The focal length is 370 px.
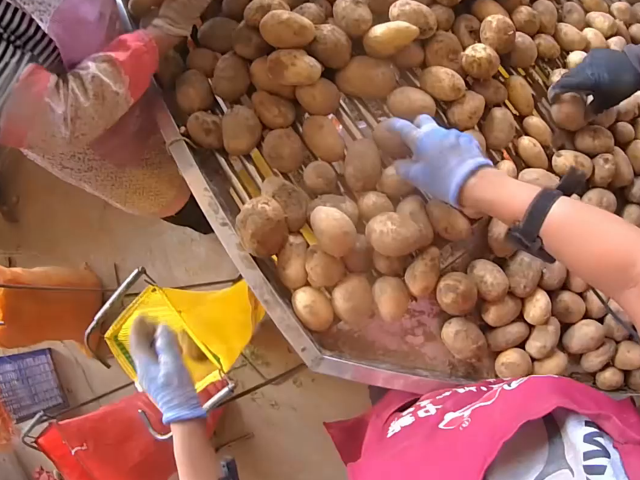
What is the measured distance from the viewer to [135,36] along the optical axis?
0.416 metres

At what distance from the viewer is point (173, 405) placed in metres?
0.362

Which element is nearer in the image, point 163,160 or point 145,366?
point 145,366

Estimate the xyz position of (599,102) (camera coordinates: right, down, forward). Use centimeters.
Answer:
(38.9, -19.0, 39.0)

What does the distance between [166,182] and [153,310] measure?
0.305m

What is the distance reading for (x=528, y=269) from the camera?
45.5 centimetres

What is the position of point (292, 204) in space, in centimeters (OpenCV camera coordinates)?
(-3.6, -4.6, 49.4)

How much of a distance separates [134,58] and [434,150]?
411mm

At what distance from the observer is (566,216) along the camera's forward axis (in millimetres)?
292

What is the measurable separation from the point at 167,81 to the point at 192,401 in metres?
0.448

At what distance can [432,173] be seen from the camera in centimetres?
40.3

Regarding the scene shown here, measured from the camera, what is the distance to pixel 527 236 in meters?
0.333

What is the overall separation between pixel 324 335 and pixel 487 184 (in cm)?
30.4

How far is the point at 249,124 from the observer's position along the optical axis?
0.493 m

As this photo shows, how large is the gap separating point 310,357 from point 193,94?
39.9 cm

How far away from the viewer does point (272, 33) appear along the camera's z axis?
1.396 ft

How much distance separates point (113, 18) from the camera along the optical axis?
461mm

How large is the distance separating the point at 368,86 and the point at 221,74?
8.68 inches

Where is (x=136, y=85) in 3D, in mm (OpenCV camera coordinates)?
(-267, -204, 446)
